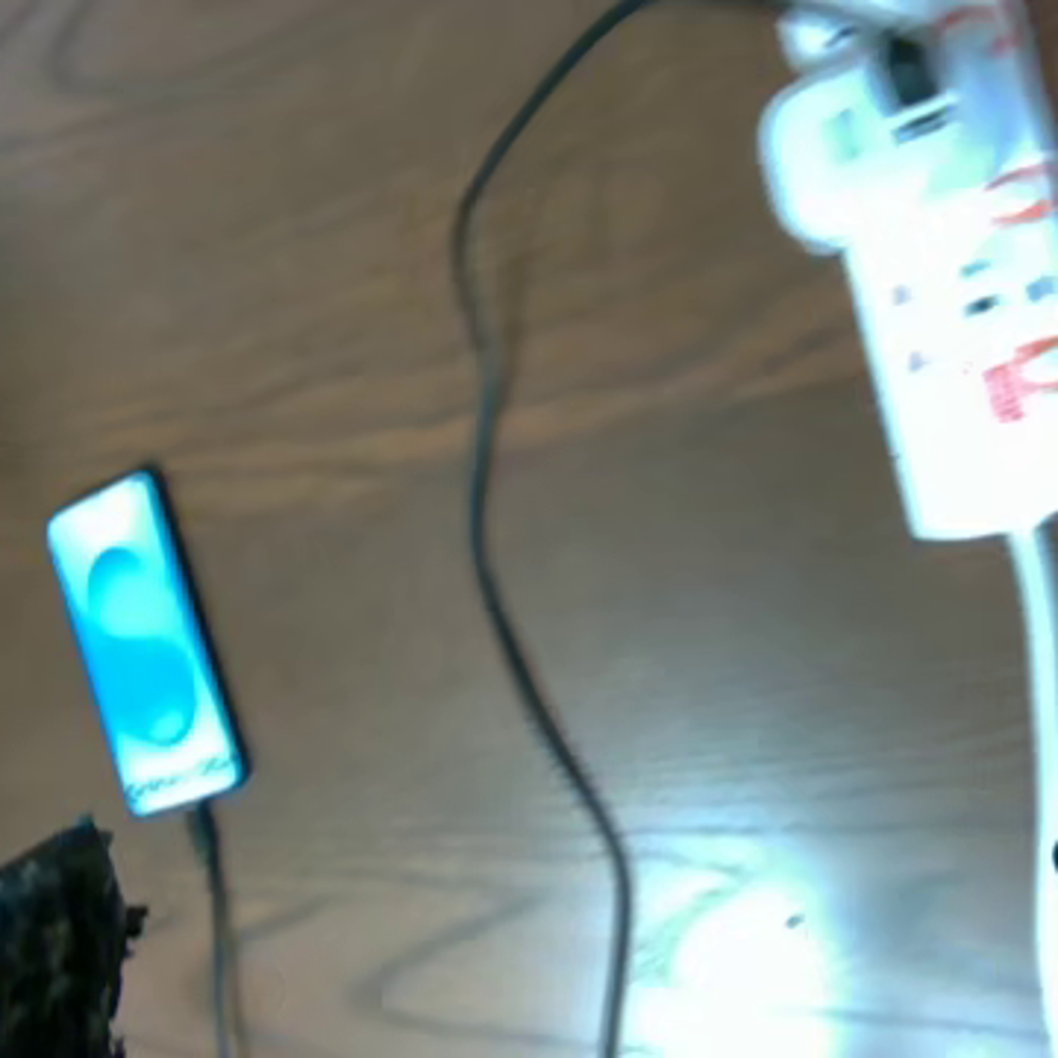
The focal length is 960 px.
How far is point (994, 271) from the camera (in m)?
0.299
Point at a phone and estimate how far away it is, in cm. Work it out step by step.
Pixel: (116, 553)
Edge pixels: (97, 492), (192, 801)
Size in the image = √((192 - 97)² + (801 - 492)²) = 323 px
True size ≈ 15.7 cm
Distance from the camera = focal length × true size / size in the image = 960 × 15.7 / 323 = 46.7 cm
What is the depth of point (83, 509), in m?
0.470
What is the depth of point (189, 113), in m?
0.447
